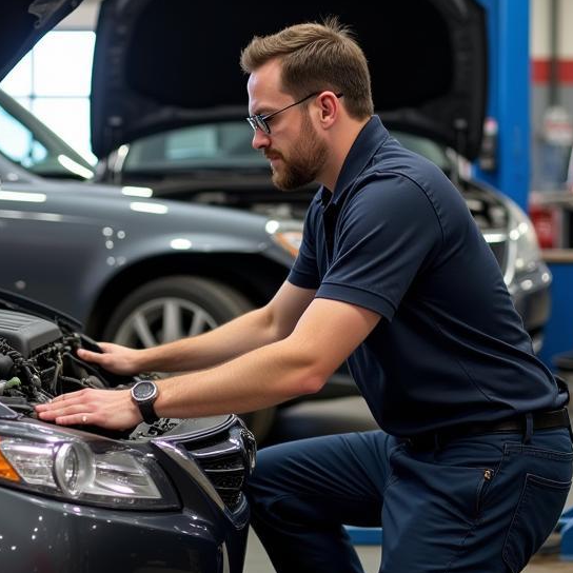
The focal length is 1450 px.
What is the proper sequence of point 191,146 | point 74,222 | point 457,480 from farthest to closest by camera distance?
point 191,146, point 74,222, point 457,480

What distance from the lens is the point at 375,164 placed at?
9.41ft

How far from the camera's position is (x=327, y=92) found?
9.43 ft

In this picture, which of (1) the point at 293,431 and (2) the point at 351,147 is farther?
(1) the point at 293,431

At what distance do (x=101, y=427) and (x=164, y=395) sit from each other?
0.42ft

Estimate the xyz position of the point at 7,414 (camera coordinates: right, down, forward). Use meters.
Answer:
(-0.46, 0.21, 2.40)

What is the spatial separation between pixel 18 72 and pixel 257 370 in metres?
17.7

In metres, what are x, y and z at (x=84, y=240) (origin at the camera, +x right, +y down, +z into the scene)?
(-0.76, -0.17, 5.46)

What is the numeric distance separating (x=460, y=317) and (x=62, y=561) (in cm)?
97

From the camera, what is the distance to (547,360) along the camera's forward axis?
27.1ft

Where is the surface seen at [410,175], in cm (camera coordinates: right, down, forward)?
(24, -21, 279)

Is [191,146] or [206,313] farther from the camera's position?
[191,146]

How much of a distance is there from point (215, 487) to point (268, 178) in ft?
13.4

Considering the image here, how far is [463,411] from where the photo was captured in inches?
111

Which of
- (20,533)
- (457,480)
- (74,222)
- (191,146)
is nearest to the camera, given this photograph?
(20,533)

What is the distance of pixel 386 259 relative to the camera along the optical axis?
2.70 metres

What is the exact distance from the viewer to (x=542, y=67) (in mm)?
21209

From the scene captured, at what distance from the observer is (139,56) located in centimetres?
603

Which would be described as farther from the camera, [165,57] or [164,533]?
[165,57]

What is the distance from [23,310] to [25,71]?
680 inches

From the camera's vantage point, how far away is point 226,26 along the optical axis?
246 inches

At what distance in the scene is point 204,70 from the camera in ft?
20.7

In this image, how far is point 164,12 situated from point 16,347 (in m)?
3.31
